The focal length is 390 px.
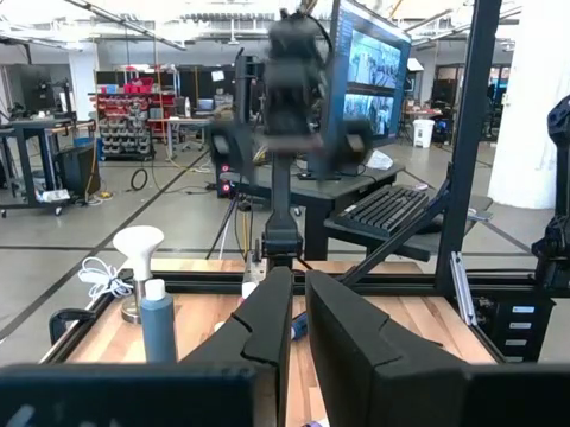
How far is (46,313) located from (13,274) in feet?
1.678

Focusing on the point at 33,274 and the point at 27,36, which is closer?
the point at 33,274

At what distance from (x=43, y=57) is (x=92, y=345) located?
4468 millimetres

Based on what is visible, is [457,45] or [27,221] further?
[457,45]

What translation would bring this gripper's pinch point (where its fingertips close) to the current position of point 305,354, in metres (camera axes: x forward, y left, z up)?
(0.449, -0.026, -0.184)

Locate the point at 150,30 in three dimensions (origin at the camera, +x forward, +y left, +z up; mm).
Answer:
(4019, 1440, 1958)

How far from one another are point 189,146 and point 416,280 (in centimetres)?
405.6

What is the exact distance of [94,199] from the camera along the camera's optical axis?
315.8cm

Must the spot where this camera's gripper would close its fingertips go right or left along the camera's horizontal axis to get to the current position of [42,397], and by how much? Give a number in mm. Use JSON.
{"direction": "left", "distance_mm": 26}

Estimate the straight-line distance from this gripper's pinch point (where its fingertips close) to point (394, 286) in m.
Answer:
0.647

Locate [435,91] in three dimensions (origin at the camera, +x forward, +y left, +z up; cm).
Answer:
(410.6, -156.0, 127.0)

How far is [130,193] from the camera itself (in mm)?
3287

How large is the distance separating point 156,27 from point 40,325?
3.364m

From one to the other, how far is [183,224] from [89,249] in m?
0.660

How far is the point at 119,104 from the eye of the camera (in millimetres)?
4101

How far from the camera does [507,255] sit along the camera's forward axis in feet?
8.393

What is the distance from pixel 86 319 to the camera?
60.0cm

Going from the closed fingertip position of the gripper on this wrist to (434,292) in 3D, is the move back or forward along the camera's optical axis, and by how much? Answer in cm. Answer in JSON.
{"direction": "forward", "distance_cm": 60.3}

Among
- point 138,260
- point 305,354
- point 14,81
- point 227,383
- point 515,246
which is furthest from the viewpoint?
point 14,81

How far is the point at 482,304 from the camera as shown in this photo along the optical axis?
0.775 meters

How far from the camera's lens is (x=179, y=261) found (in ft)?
2.551

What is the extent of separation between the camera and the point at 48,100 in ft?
12.643

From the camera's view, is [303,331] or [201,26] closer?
[303,331]

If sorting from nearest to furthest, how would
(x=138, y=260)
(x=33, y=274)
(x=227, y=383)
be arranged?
(x=227, y=383) < (x=138, y=260) < (x=33, y=274)

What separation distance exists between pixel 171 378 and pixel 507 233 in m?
3.264

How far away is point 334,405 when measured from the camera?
0.079m

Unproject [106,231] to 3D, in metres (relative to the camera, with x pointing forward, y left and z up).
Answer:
(2.658, 1.273, -0.130)
